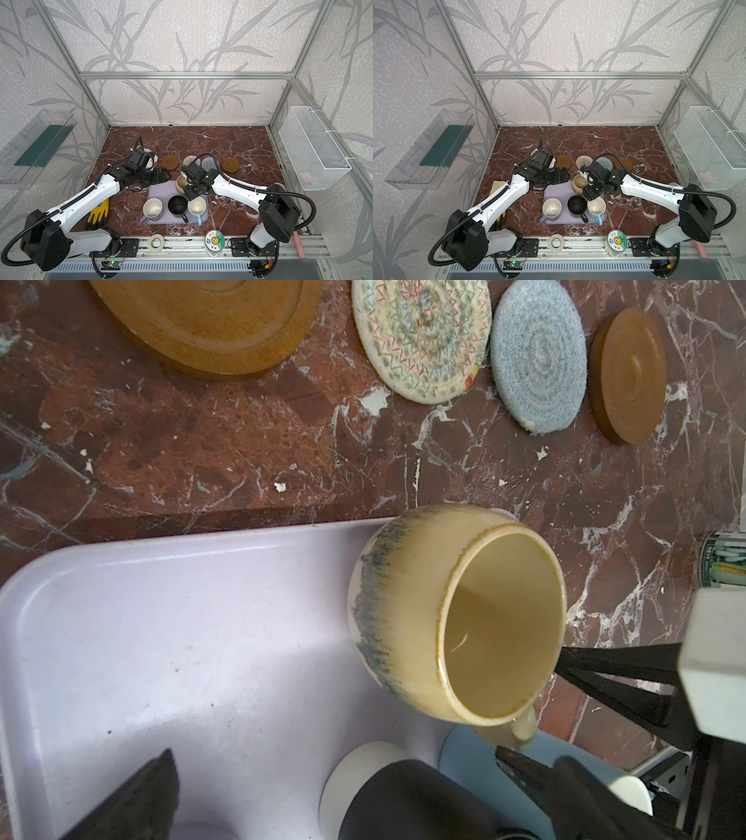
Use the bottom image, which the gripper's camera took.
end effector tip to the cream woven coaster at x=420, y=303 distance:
245 mm
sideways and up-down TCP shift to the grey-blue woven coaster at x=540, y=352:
Right 135 mm, up 78 mm
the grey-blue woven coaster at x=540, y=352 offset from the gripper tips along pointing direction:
268 mm
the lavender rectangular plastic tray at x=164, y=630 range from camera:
189 mm
